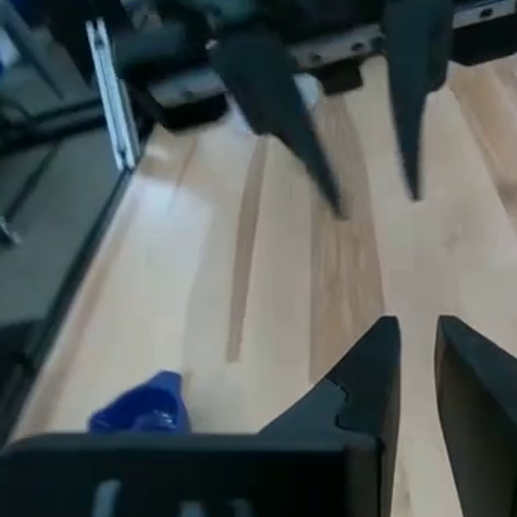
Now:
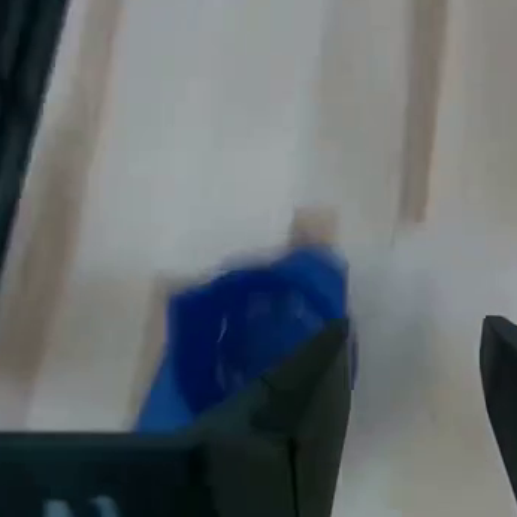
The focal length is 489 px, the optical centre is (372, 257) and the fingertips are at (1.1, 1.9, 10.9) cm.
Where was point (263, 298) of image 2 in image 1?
[143, 409]
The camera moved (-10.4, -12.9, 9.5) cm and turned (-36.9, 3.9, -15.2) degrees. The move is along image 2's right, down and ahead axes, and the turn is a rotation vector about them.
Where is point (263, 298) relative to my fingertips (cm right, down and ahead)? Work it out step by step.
Same point in image 1: (143, 409)
Lens distortion: small
With the camera's turn undone = (143, 409) rotated by (36.9, -3.9, 15.2) degrees = (96, 7)
Disparity in y = 7 - 298 = -291 px
Pixels from centre = 7 - 257 = -250 px
Depth = (focal length · move down - pixels from centre · move ahead) / disparity = (489 · (-12.9) - (-250) · 9.5) / (-291) = (-6308.1 - (-2375)) / (-291) = -3933.1 / (-291) = 13.5 cm
Right of the camera = (x - centre x) · depth / focal length = (263 - 372) · 13.5 / 489 = -3.0 cm
Down from the camera = (y - centre y) · depth / focal length = (298 - 257) · 13.5 / 489 = 1.1 cm
From the fingertips = (right, down, depth) - fingertips = (-3.0, 1.1, 13.5) - (1.1, 1.9, 10.9) = (-4.1, -0.8, 2.6) cm
Between the fingers? no
